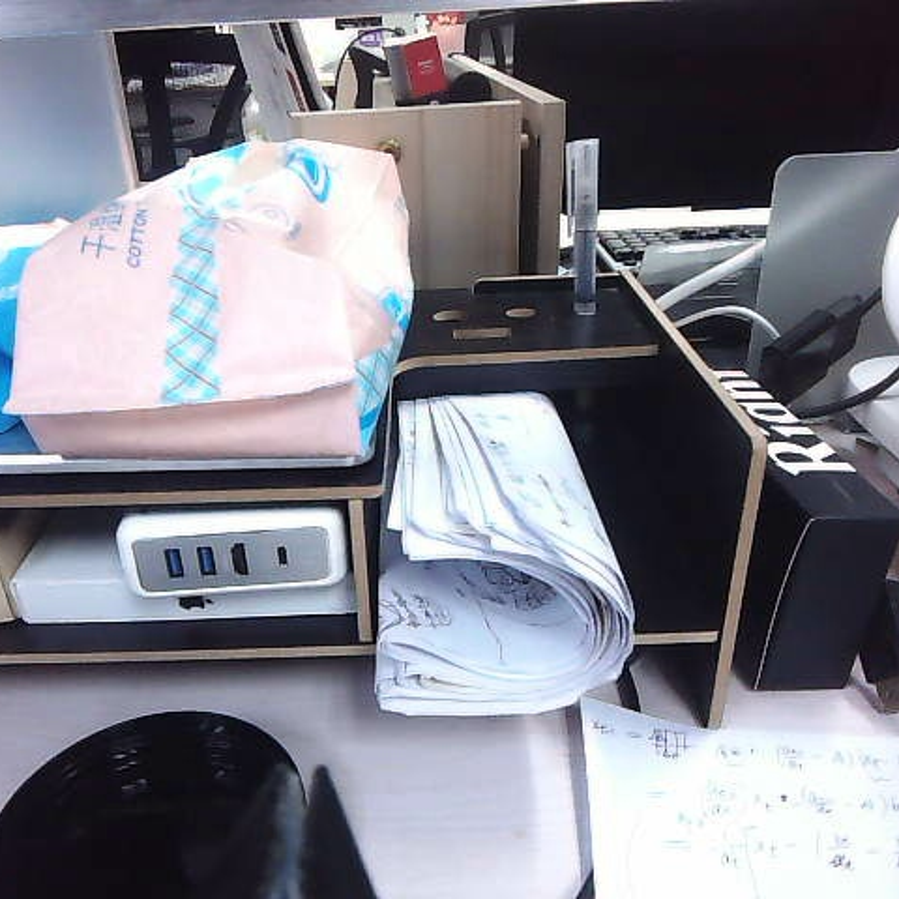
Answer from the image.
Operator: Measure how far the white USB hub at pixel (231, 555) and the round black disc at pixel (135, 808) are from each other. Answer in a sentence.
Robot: I get 9.5 centimetres.
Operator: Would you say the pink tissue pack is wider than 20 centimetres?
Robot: no
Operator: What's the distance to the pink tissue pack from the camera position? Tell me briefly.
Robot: 26.4 centimetres.
